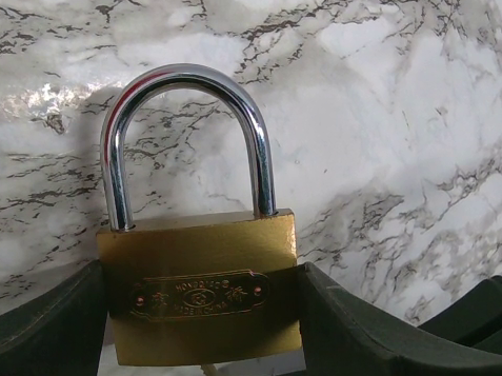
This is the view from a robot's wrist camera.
I'd like the real length of the brass padlock, please. In meters, please. Number only.
Answer: 0.099
Quick one: depth of the brass padlock (meters)? Number only.
Answer: 0.136
I need the width of the brass padlock. In meters, please. Number only.
Answer: 0.055
The silver shackle is how far from the camera (meters)? Number only.
Answer: 0.131
